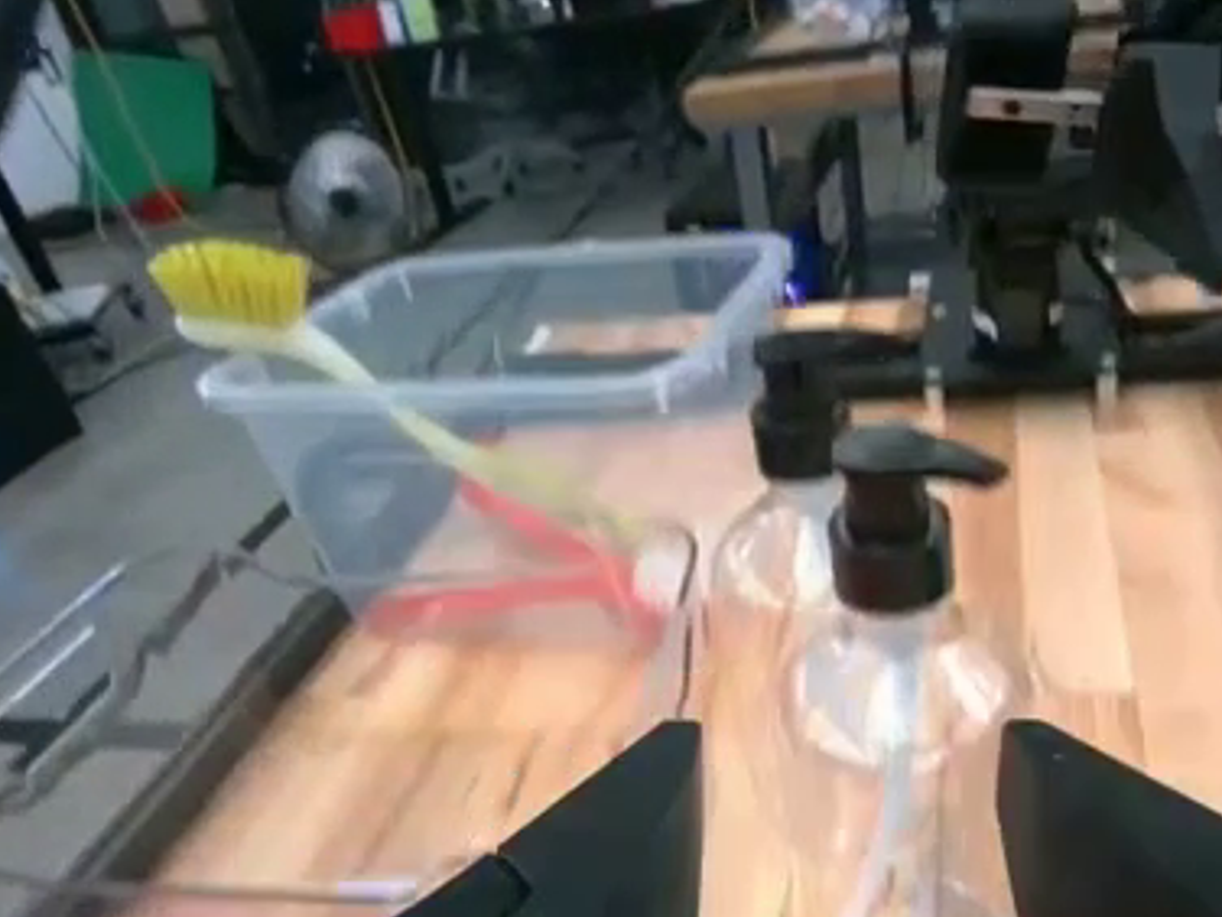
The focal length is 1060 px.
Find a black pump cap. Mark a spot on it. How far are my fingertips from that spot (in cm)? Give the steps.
Where the fingertips would meet: at (858, 774), depth ≈ 11.0 cm
Black pump cap: at (888, 531), depth ≈ 24.6 cm
Forward = object depth - fingertip depth = 24.6 - 11.0 = 13.6 cm
Right of the fingertips ≈ 2.0 cm
Down from the fingertips ≈ -3.3 cm
Total distance = √(forward² + right² + down²) = √(13.6² + 2.0² + (-3.3)²) = 14.1 cm
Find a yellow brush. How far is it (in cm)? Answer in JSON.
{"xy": [229, 284], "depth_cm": 47.7}
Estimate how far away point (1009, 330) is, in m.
0.648
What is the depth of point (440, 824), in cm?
42.4
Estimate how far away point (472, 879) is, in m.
0.071
